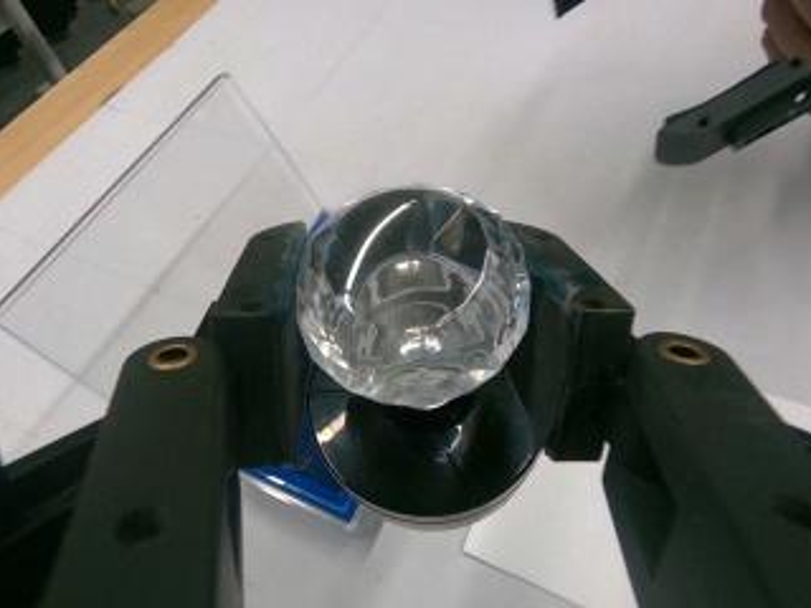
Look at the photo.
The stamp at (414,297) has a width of 3.4 cm.
